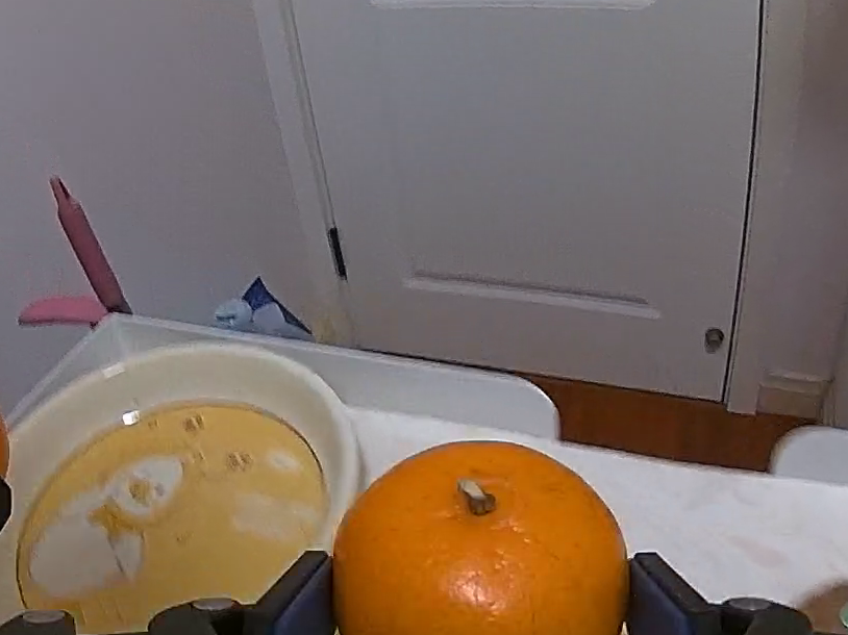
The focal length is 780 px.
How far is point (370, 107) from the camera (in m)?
1.26
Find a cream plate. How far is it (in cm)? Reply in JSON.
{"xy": [166, 468], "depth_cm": 37.9}
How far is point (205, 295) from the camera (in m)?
1.24
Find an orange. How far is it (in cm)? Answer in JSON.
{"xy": [478, 581], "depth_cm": 11.9}
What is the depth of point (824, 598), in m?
0.26
